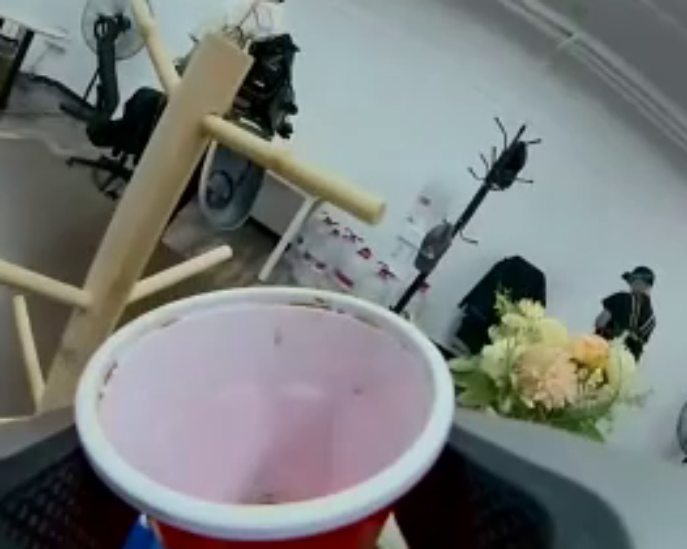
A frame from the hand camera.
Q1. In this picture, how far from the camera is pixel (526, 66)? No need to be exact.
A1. 114 in

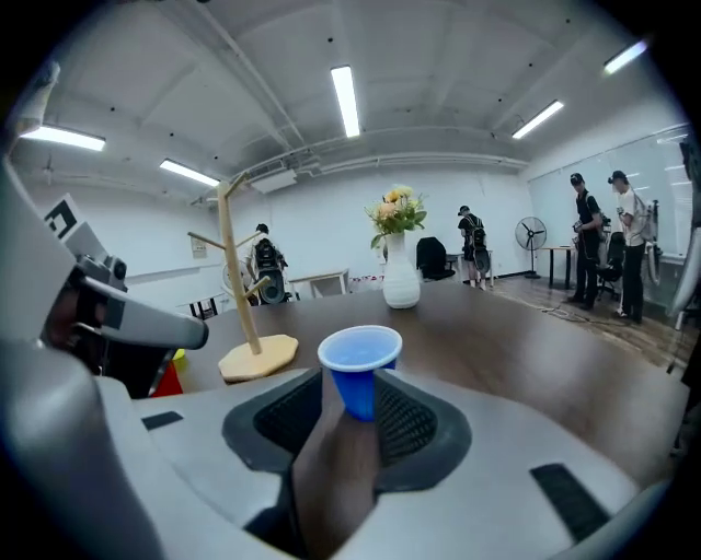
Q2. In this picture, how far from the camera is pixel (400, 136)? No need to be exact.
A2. 105 in

